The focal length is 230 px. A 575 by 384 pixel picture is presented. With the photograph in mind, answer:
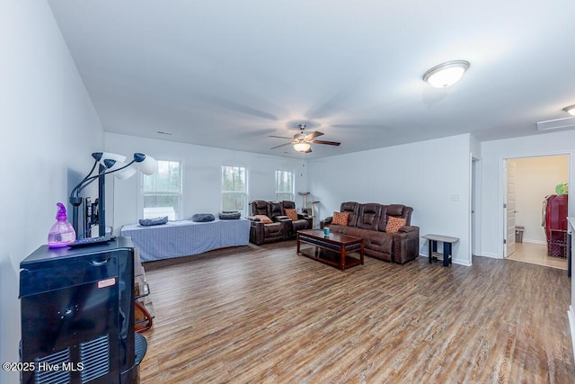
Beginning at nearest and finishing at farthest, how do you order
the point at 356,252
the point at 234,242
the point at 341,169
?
the point at 356,252, the point at 234,242, the point at 341,169

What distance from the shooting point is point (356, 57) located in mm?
1936

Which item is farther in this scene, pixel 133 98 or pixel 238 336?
pixel 133 98

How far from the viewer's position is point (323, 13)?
4.83ft

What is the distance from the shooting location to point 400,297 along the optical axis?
9.98 feet

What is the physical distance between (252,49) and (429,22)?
1.27 metres

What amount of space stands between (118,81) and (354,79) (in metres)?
2.45

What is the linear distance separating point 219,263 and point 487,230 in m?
5.60

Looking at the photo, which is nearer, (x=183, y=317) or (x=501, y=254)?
(x=183, y=317)

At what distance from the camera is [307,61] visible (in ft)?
6.59

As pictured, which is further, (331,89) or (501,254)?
(501,254)

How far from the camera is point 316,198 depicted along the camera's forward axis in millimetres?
7949

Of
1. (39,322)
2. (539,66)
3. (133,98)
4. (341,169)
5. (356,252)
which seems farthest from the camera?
(341,169)

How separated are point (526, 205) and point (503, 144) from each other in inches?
105

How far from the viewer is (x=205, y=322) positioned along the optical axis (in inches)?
96.5

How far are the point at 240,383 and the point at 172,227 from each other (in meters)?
3.64

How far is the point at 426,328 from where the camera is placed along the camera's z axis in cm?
237

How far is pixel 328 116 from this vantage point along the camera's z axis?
136 inches

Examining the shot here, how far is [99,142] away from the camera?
3785 mm

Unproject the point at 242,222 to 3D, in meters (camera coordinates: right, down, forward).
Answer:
(-1.12, 0.75, 5.68)

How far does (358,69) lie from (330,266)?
3226 millimetres

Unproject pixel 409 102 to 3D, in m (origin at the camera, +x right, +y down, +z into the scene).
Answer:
(1.54, -1.12, 2.91)

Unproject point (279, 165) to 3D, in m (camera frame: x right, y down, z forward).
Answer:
(-0.25, -0.88, 7.50)
